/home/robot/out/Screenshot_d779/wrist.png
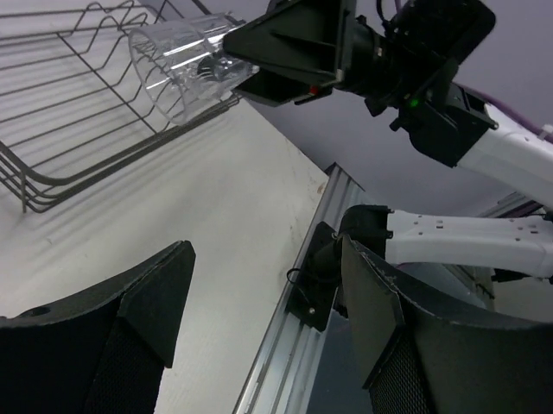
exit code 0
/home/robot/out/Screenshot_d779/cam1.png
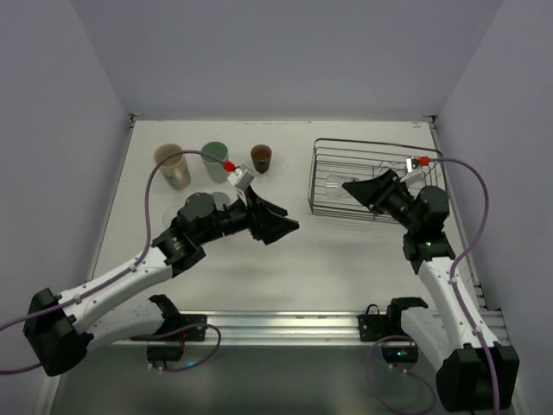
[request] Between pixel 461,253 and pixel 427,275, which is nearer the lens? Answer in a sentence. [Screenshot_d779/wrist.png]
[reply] From the camera's viewpoint, the closer of pixel 427,275 and pixel 461,253 is pixel 461,253.
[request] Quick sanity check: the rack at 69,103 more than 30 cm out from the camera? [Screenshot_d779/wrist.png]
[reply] Yes
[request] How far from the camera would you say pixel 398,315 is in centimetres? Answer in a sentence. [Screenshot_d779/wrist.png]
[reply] Relative to the camera, pixel 398,315 sits at a depth of 8.5 cm.
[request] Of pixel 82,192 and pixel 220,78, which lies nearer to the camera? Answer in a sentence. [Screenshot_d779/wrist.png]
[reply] Of pixel 82,192 and pixel 220,78, the camera is closer to pixel 220,78.
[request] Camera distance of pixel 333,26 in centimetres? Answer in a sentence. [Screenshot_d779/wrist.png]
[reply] Pixel 333,26 lies at roughly 25.4 cm from the camera.
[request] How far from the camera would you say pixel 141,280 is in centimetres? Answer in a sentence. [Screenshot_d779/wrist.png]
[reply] Relative to the camera, pixel 141,280 sits at a depth of 10.3 cm.
